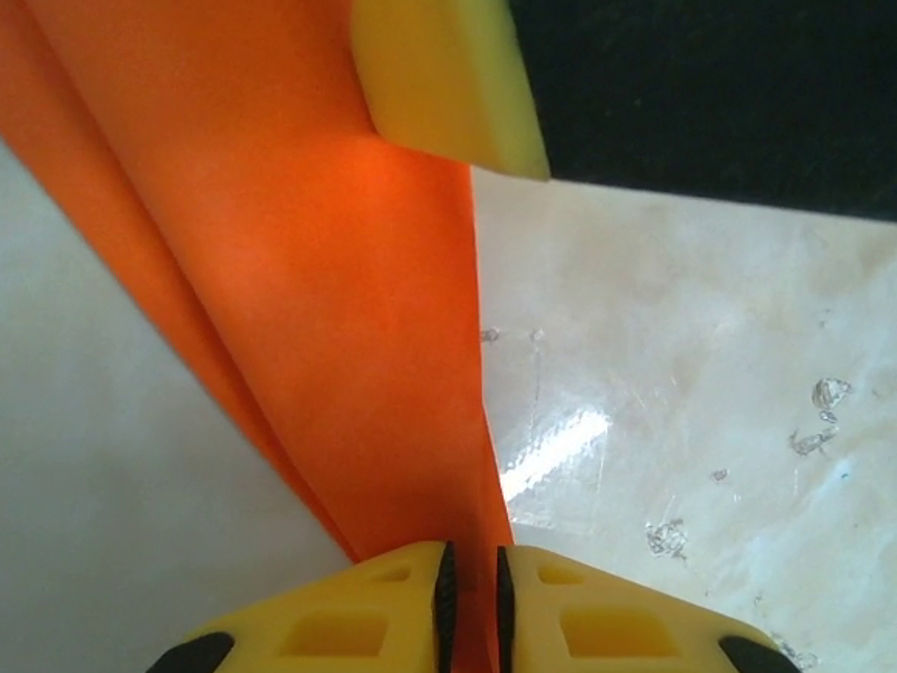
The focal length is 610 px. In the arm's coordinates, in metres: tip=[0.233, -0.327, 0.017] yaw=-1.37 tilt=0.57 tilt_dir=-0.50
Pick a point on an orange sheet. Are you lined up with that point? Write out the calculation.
Orange sheet: pixel (183, 109)
Going straight down, the gripper lands at: (475, 572)
Gap right in the picture ≈ -0.041 m
Gap up in the picture ≈ 0.064 m
Picture right, in the arm's axes = (cos(yaw), sin(yaw)) = (cos(-1.37), sin(-1.37)) = (0.199, -0.980)
Picture up, in the arm's axes = (-sin(yaw), cos(yaw)) = (0.980, 0.199)
Move = gap right · picture right + gap up · picture up = -0.041 · (0.199, -0.980) + 0.064 · (0.980, 0.199) = (0.055, 0.053) m
New position = tip + move = (0.233, -0.327) + (0.055, 0.053) = (0.288, -0.274) m
Length of the move = √(0.055² + 0.053²) = 0.076 m
Lined up (within 0.02 m)? 0.076 ≥ 0.02, so no
